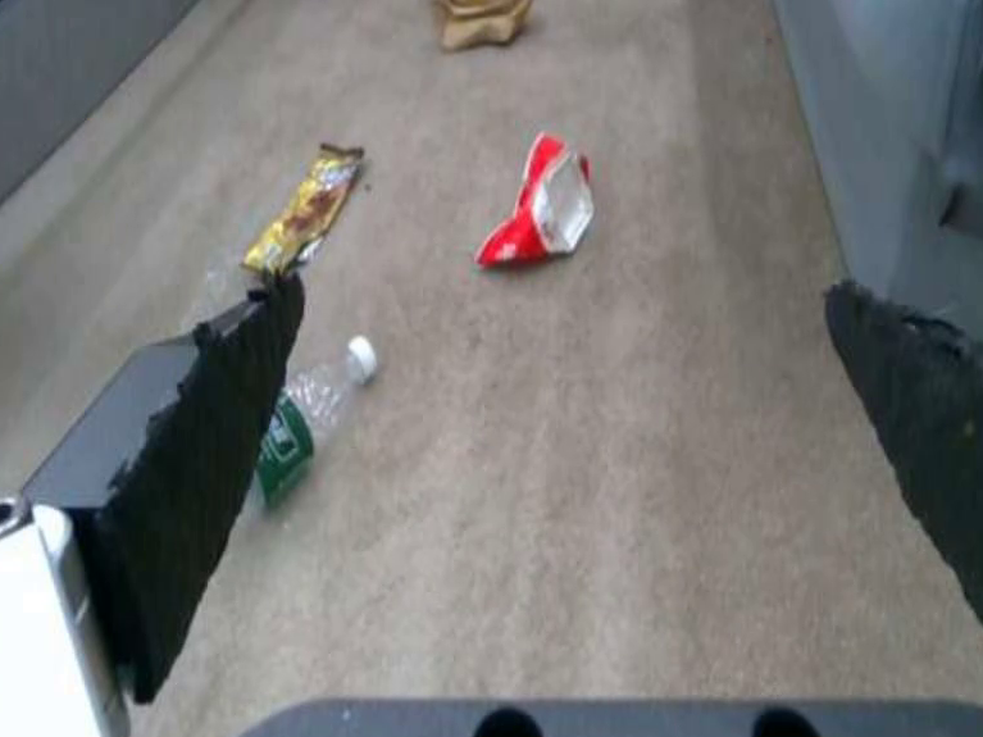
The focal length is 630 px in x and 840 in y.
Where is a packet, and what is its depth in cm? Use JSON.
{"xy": [541, 205], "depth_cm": 66.6}
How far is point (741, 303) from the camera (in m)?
0.62
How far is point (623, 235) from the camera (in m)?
0.71
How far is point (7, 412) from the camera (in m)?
0.72
